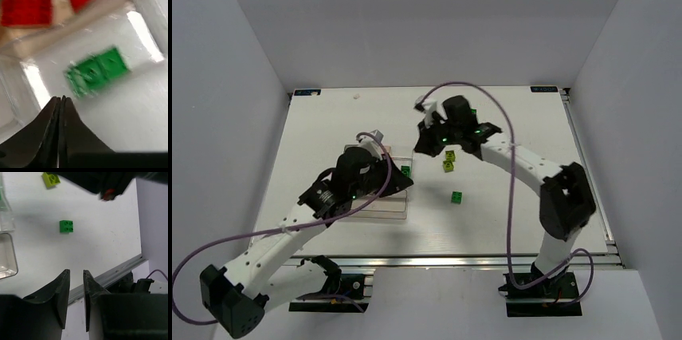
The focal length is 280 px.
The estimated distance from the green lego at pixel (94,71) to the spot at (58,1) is 106 millimeters.
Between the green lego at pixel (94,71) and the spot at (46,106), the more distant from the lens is the green lego at pixel (94,71).
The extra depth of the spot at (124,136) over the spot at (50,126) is 201 millimeters.
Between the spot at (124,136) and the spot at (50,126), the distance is 212 millimeters.
